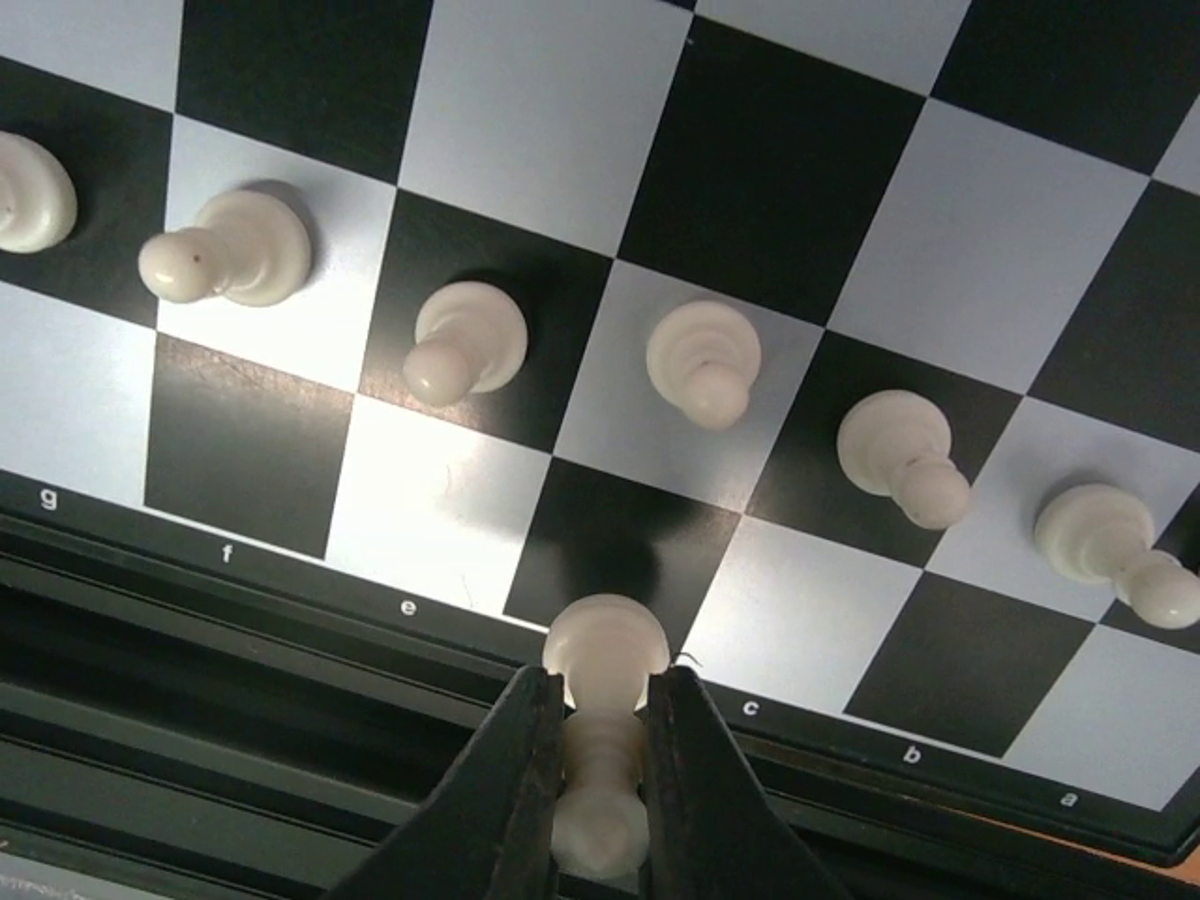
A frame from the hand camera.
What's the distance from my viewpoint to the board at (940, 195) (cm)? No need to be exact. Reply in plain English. The estimated depth of the board at (940, 195) from the camera is 10 centimeters.
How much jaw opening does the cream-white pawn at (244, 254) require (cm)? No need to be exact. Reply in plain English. To fit around the cream-white pawn at (244, 254), the fingers should spread 2 centimeters.
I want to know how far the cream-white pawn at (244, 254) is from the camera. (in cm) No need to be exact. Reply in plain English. The distance between the lens and the cream-white pawn at (244, 254) is 9 centimeters.
